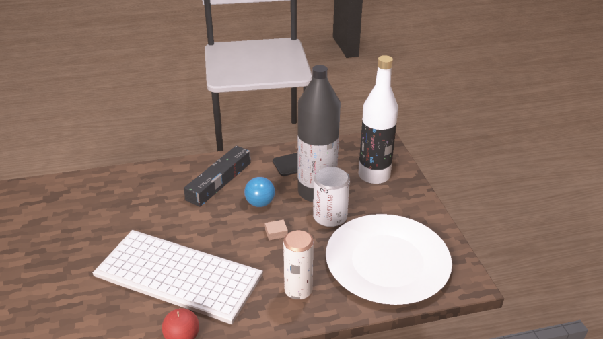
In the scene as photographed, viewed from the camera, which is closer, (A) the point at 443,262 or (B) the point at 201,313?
(B) the point at 201,313

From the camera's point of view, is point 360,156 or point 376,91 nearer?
point 376,91

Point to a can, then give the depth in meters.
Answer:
(298, 264), 1.065 meters

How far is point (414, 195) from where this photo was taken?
1370 millimetres

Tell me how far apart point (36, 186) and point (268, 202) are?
545 mm

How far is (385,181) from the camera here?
1.408 metres

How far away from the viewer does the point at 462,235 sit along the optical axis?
49.82 inches

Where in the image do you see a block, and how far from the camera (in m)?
(276, 229), 1.252 m

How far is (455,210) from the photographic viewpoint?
8.330 feet

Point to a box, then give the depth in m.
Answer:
[217, 175], 1.361 m

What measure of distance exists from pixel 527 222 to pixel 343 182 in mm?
1524

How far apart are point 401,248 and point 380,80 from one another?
0.352 meters

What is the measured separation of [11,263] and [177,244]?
0.326 metres

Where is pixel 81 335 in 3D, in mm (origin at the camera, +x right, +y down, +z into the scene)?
(-386, 292, 1062)

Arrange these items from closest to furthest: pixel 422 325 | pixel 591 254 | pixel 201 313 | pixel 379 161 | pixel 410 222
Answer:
pixel 201 313 → pixel 410 222 → pixel 379 161 → pixel 422 325 → pixel 591 254

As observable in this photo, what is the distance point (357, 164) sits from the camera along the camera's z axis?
4.797ft

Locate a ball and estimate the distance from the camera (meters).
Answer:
[259,192], 1.292 meters

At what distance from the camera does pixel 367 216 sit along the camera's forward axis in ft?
4.225

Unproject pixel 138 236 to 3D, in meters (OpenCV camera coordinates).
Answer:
(-0.334, 0.137, 1.241)

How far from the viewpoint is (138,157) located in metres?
2.835

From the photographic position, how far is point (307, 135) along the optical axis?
4.090ft
